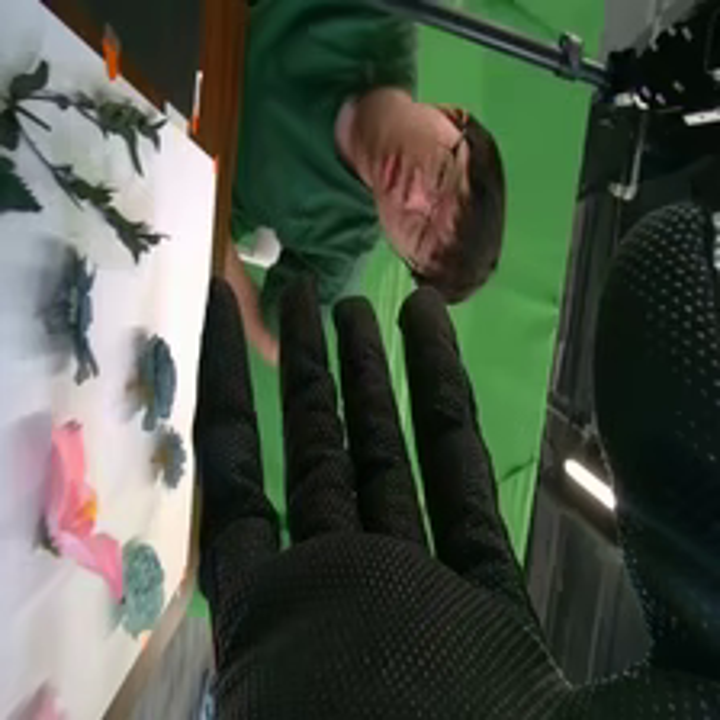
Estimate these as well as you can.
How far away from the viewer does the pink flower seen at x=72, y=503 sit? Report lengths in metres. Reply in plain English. It's roughly 0.2 m from the lens.
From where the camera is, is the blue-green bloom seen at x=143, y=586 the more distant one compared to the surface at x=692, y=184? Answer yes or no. no
